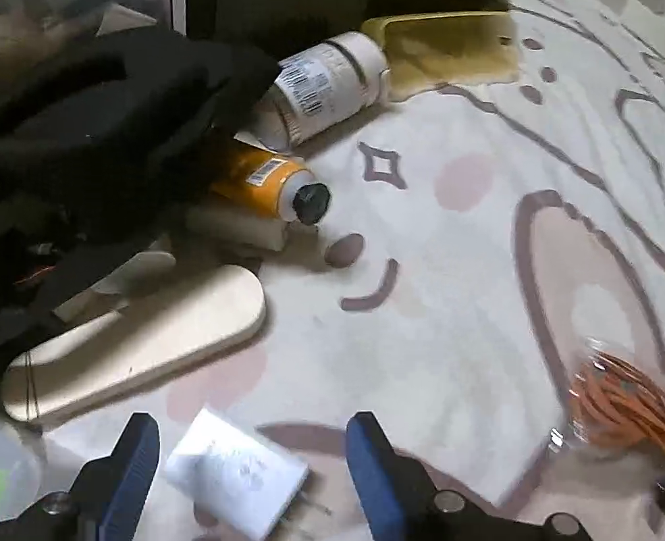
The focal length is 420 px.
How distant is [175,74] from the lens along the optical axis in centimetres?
13.3

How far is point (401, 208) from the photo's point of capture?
0.212 metres

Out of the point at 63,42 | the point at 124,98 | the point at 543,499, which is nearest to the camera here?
the point at 124,98

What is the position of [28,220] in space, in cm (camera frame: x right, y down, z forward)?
(-12.1, -2.4, 13.4)

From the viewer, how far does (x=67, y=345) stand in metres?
0.155

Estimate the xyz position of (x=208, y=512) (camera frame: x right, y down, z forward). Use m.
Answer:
(-0.046, 0.096, 0.138)

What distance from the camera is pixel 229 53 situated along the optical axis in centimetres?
15.5

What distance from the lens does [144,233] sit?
5.63 inches

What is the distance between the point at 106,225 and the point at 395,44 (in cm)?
21.0

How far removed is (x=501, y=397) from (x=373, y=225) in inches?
4.03

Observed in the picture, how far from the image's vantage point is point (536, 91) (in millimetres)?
275

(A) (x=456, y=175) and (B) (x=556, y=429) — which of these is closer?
(B) (x=556, y=429)

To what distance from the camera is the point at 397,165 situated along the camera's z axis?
226 mm

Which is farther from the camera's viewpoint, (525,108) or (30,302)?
(525,108)

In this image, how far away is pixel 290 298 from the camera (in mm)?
187

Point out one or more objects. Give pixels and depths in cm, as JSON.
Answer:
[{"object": "black cloth", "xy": [64, 171], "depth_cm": 11.5}, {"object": "orange tube", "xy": [266, 178], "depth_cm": 16.1}, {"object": "beige flat board", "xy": [145, 350], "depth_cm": 15.9}, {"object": "bed", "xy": [556, 138], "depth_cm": 25.1}, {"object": "white bottle", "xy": [327, 87], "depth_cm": 20.5}, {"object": "white charger plug", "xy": [236, 479], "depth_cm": 14.2}]

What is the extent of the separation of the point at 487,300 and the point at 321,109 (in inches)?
5.00

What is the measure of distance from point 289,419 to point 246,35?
0.604 feet
